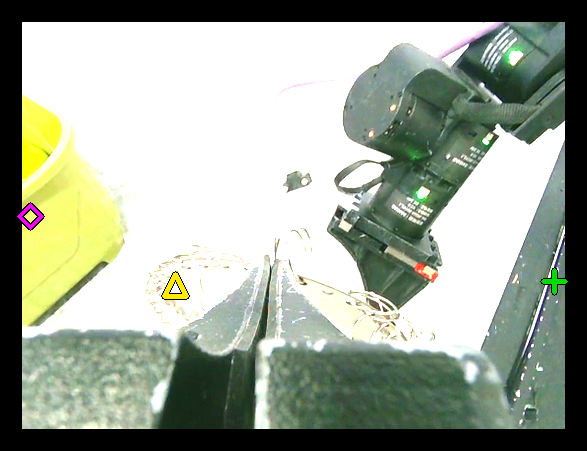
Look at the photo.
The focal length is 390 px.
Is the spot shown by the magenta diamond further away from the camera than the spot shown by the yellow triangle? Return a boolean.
true

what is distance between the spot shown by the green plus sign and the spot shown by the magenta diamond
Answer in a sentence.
The segment joining the spot shown by the green plus sign and the spot shown by the magenta diamond has a length of 20.5 inches.

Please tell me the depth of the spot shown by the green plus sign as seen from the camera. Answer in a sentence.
The spot shown by the green plus sign is at a depth of 15.6 inches.

